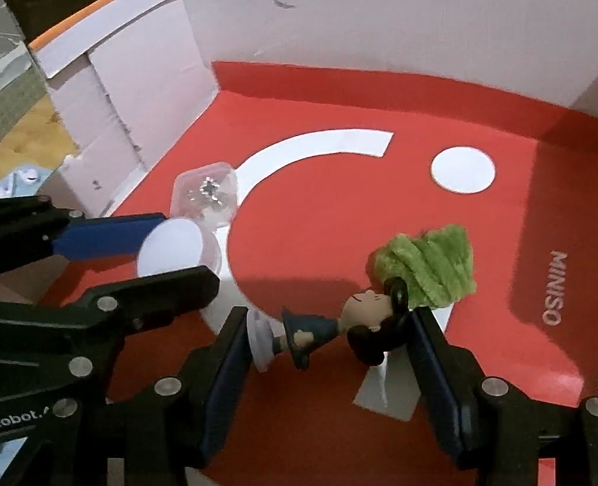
For this image, is the camera closer to the spot at pixel x=252, y=42 or not, when compared with the spot at pixel x=123, y=269? Answer: no
distance camera the spot at pixel x=328, y=463
(in cm) Just the number. Answer: 10.3
Relative to the spot at pixel x=434, y=386, how far back does the spot at pixel x=347, y=66 sit (cm)? Just the number. Answer: 11.0
Work out which of the spot at pixel x=104, y=159 and the spot at pixel x=453, y=193 is closer to the camera. Answer: spot at pixel x=453, y=193
how far between the spot at pixel x=104, y=159 and the spot at pixel x=252, y=42
(in cm) Just the number. Answer: 11.8
Please estimate how far the spot at pixel x=123, y=269 lies from the spot at pixel x=328, y=463. (in cm) Just the number. Answer: 13.5
How long would a straight line from the spot at pixel x=434, y=386 to the spot at pixel x=453, y=193 be (cm)? Just the number. Answer: 10.5
